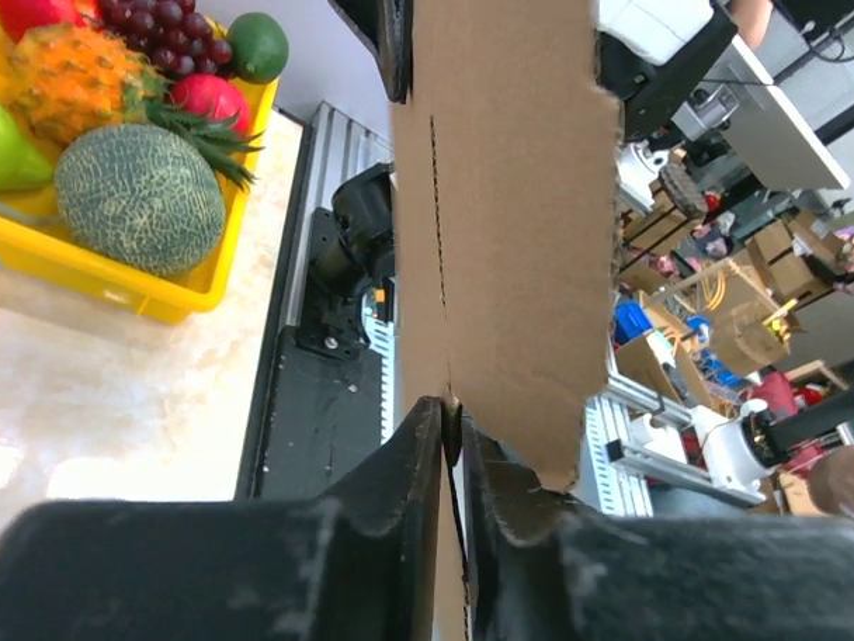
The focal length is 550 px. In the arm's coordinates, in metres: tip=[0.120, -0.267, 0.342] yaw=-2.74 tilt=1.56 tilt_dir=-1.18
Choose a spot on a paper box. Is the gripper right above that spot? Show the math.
Paper box: pixel (506, 127)
Going straight down, the gripper lands at: (151, 621)
Error right in the image ≈ -0.037 m, ignoring height (the point only appears right of the landing spot because of the viewpoint)
Error up in the image ≈ 0.012 m
Image right, in the arm's axes = (cos(yaw), sin(yaw)) = (cos(-2.74), sin(-2.74)) = (-0.920, -0.391)
Image up, in the arm's axes = (-sin(yaw), cos(yaw)) = (0.391, -0.920)
Move = error right * image right + error up * image up = -0.037 * (-0.920, -0.391) + 0.012 * (0.391, -0.920) = (0.039, 0.003) m
Target = tip + move = (0.120, -0.267) + (0.039, 0.003) = (0.159, -0.264) m
Distance to move = sqrt(0.039^2 + 0.003^2) = 0.039 m
Lined up (within 0.02 m)? 0.039 >= 0.02, so no
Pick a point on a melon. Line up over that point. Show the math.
Melon: pixel (141, 203)
Going straight down, the gripper lands at: (151, 621)
Error right in the image ≈ -0.111 m
Error up in the image ≈ 0.232 m
Image right, in the arm's axes = (cos(yaw), sin(yaw)) = (cos(-2.74), sin(-2.74)) = (-0.920, -0.391)
Image up, in the arm's axes = (-sin(yaw), cos(yaw)) = (0.391, -0.920)
Move = error right * image right + error up * image up = -0.111 * (-0.920, -0.391) + 0.232 * (0.391, -0.920) = (0.193, -0.170) m
Target = tip + move = (0.120, -0.267) + (0.193, -0.170) = (0.313, -0.437) m
Distance to move = sqrt(0.193^2 + (-0.170)^2) = 0.257 m
Lined up to begin with (within 0.02 m)? 0.257 >= 0.02, so no
